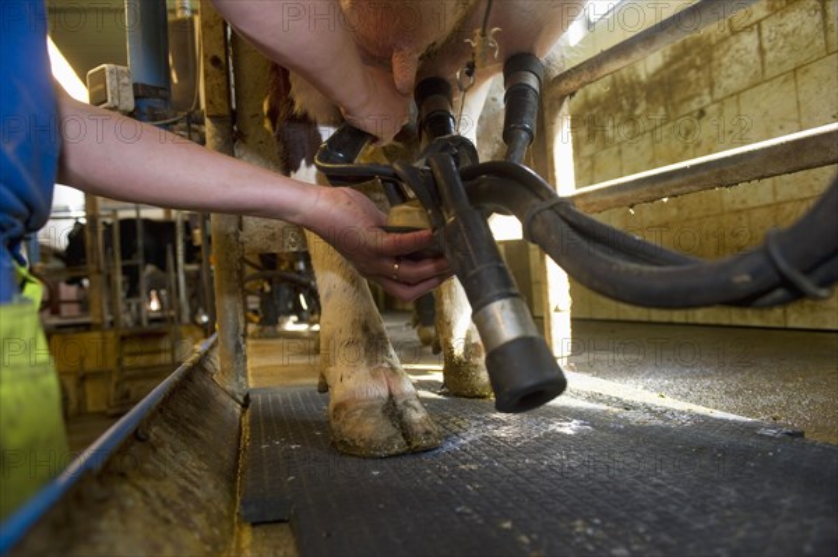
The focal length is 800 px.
**camera to the vertical metal post at (564,184) distance pls
[metres] Round it.**
1.9 m or so.

